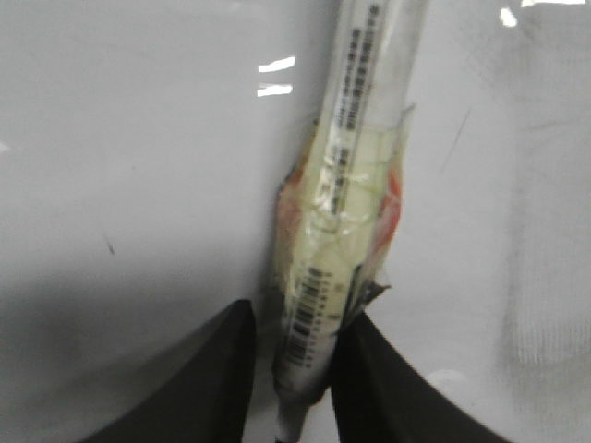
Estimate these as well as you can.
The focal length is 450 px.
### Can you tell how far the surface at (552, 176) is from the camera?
Estimated at 4.8 inches.

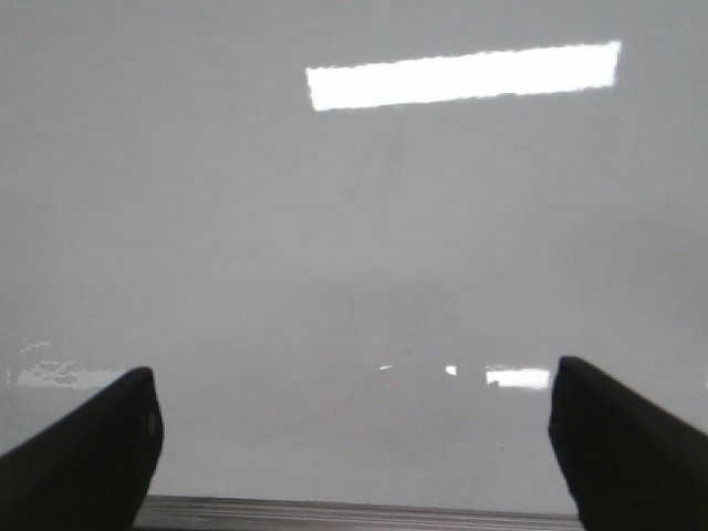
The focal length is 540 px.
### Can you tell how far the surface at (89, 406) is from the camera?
Estimated at 3.7 inches.

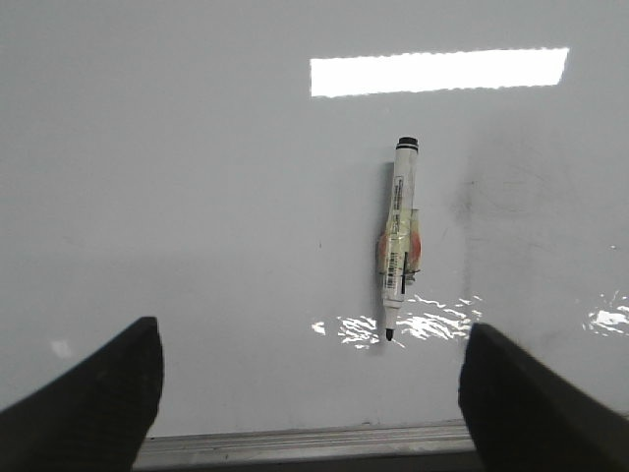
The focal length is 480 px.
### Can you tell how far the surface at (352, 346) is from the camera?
Estimated at 13.2 inches.

